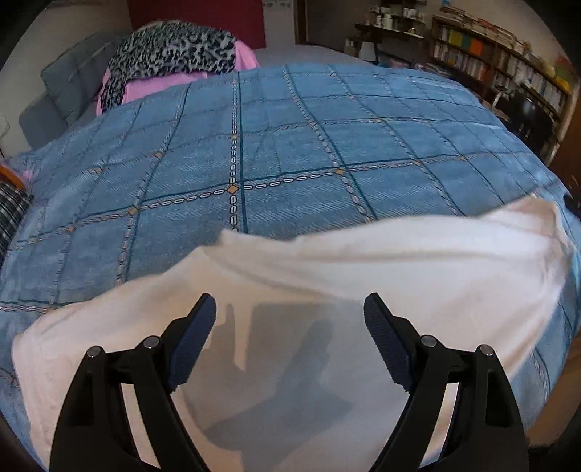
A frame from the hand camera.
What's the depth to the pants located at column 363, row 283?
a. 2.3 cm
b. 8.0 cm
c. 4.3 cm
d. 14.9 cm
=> d
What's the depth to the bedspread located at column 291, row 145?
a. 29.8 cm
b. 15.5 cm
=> a
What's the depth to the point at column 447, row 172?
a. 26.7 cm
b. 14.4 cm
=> a
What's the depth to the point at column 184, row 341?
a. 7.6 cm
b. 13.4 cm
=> a
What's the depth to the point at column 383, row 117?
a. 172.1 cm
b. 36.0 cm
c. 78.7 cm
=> b
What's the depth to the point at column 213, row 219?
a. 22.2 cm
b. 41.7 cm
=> a
